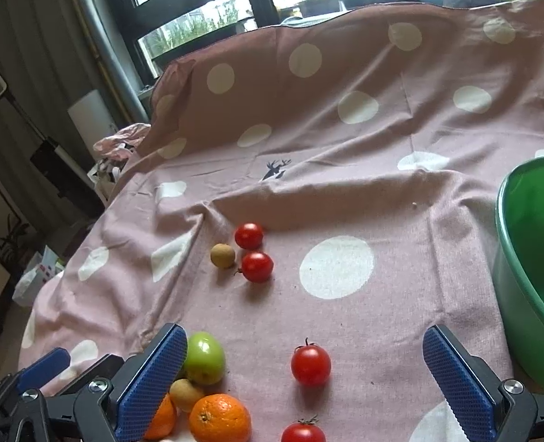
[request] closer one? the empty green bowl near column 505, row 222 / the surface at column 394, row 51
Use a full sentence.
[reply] In the comparison between the empty green bowl near column 505, row 222 and the surface at column 394, row 51, the closer to the camera is the empty green bowl near column 505, row 222.
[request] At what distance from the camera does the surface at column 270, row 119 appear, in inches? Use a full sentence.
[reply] Seen from the camera, the surface at column 270, row 119 lies at a depth of 20.7 in.
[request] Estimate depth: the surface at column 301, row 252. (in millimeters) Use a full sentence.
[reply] The surface at column 301, row 252 appears at a camera distance of 275 mm.
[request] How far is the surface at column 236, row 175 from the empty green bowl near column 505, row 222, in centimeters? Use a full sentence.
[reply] Between the surface at column 236, row 175 and the empty green bowl near column 505, row 222, the distance is 36.7 cm.
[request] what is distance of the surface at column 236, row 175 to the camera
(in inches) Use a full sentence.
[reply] From where the picture was taken, the surface at column 236, row 175 is about 17.0 in away.
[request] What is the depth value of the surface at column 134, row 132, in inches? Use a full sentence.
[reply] From the viewpoint of this photo, the surface at column 134, row 132 is 28.0 in away.
